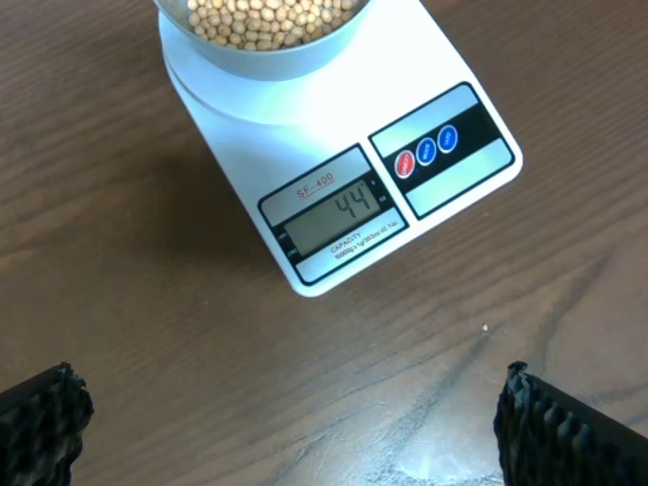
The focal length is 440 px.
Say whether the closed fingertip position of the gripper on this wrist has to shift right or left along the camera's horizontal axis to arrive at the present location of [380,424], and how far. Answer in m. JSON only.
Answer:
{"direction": "right", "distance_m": 0.038}

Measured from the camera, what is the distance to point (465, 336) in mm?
252

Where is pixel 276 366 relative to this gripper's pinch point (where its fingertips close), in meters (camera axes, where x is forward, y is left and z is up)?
(0.153, 0.020, -0.036)

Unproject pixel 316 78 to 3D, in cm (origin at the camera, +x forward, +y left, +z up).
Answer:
(23.5, 0.4, 8.8)

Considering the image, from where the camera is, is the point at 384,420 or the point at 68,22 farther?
the point at 68,22

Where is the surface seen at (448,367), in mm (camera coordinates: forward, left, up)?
(249, -69, -70)

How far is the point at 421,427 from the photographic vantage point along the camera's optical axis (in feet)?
0.80

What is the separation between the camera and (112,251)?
25.7cm

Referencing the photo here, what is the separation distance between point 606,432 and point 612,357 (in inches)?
8.52

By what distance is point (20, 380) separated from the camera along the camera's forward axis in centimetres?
24.3

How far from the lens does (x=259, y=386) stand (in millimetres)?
245

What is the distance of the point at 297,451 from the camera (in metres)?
0.24

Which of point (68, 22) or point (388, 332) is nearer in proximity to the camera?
point (388, 332)

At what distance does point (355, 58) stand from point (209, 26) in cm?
8.0

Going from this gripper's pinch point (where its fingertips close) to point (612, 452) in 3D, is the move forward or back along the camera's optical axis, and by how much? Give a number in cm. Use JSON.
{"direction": "back", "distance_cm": 2.6}

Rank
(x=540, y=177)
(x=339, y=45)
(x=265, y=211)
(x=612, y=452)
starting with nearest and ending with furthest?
(x=612, y=452) → (x=339, y=45) → (x=265, y=211) → (x=540, y=177)

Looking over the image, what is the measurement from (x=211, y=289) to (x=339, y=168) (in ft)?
0.34

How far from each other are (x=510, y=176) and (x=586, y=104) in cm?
7.6

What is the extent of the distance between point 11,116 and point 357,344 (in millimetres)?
263

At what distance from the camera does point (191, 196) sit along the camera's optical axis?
26.4 centimetres

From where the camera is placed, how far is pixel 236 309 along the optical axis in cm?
25.2

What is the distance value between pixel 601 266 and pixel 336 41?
19.5 centimetres

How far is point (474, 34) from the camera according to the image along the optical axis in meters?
0.28

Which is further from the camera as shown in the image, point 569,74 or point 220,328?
point 569,74

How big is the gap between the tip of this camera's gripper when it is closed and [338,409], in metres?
0.16

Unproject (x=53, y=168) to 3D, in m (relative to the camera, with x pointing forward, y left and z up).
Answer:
(0.265, 0.171, 0.047)

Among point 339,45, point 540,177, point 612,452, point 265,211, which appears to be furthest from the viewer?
point 540,177
